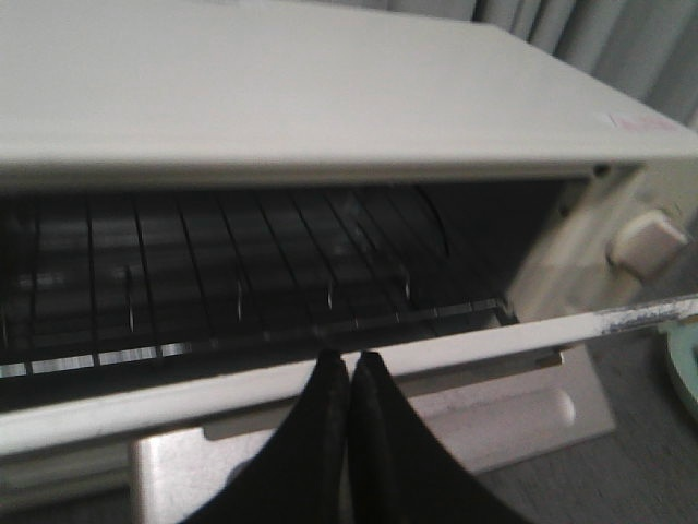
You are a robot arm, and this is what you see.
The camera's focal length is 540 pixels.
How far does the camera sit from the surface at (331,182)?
Approximately 17.3cm
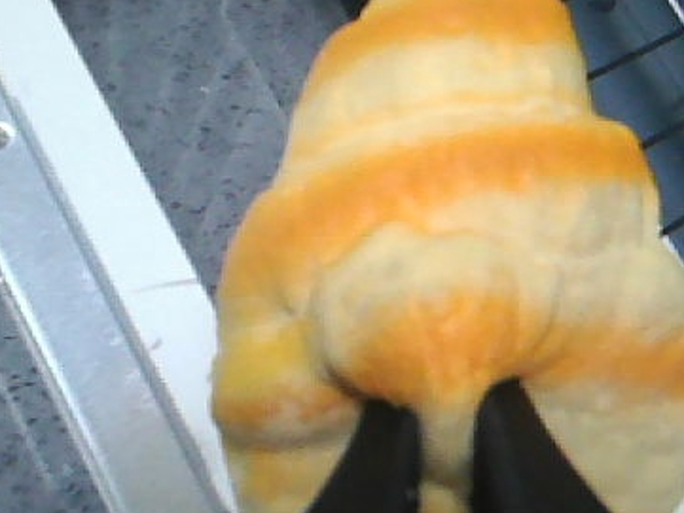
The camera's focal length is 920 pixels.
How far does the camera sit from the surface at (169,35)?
Approximately 29.2cm
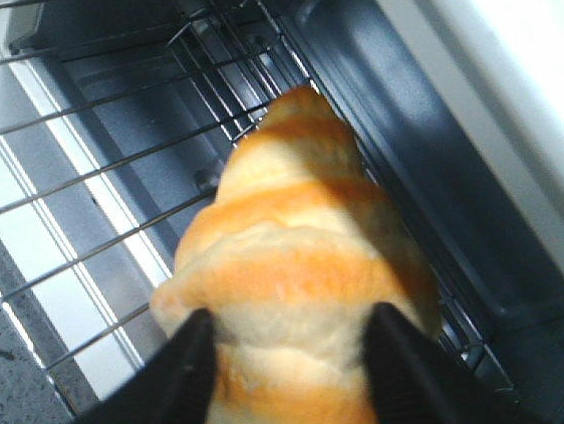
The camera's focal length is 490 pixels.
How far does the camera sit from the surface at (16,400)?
Approximately 19.7cm
